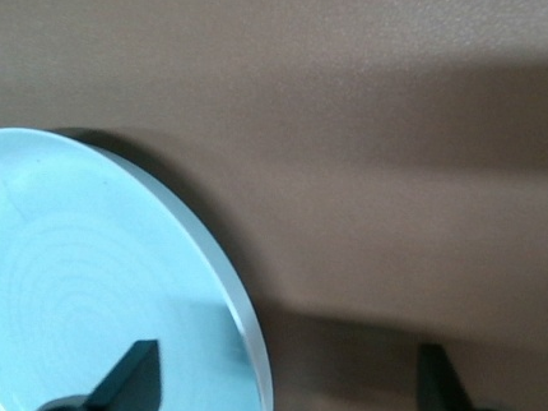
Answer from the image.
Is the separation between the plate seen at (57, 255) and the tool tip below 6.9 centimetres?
No
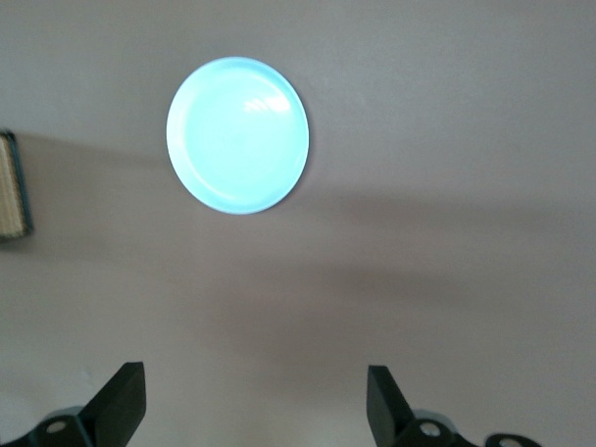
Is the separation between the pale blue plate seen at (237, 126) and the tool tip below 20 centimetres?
No
